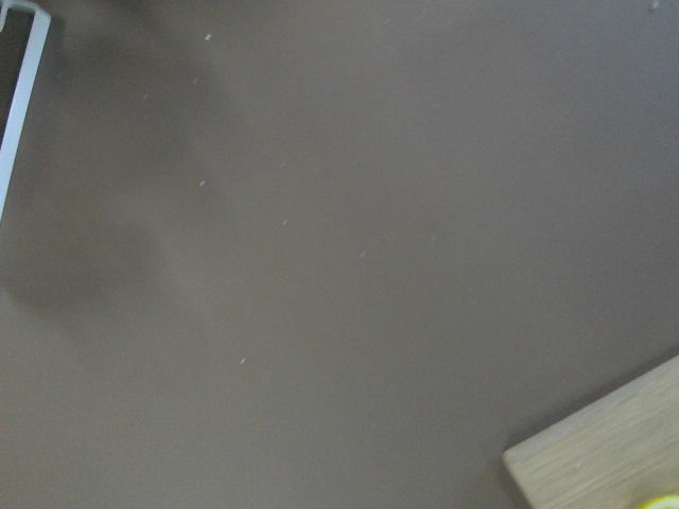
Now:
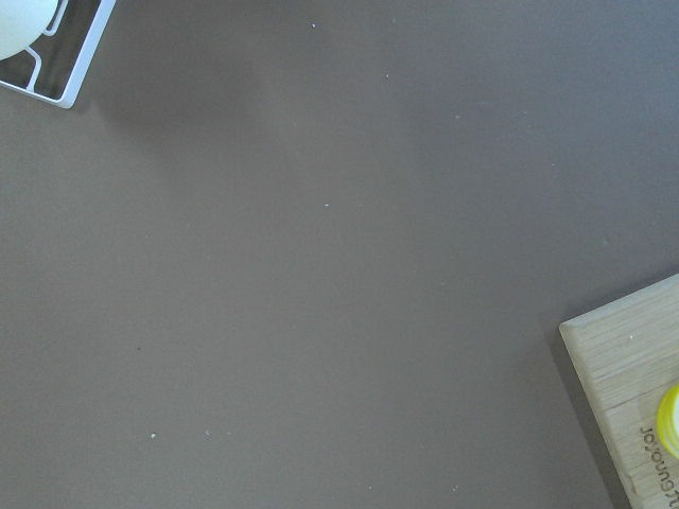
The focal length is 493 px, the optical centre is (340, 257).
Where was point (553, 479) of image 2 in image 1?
out of view
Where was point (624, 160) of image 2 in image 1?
[549, 268]
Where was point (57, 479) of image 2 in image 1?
out of view
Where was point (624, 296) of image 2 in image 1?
[568, 415]
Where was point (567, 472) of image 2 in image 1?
out of view
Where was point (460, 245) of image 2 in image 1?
[387, 385]
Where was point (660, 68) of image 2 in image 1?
[575, 161]
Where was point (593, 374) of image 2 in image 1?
out of view
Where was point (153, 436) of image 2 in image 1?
out of view
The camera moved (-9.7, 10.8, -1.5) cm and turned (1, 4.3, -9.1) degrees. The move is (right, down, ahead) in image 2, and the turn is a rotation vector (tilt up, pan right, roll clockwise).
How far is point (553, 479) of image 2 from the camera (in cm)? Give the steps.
In image 1: out of view, so can't triangulate
Estimated depth ≈ 35.8 cm
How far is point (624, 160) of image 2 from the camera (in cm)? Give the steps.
In image 1: (549, 268)
Lens distortion: small
Without the rotation = (549, 268) rotated by (-1, -4.3, 9.1) degrees = (502, 305)
Parallax in y = 305 - 160 = 145 px
Pixels from centre = 305 - 257 = 48 px
Depth = (focal length · move down - pixels from centre · move ahead) / parallax = (493 · 10.8 - 48 · (-1.5)) / 145 = (5324.4 - (-72)) / 145 = 5396.4 / 145 = 37.2 cm
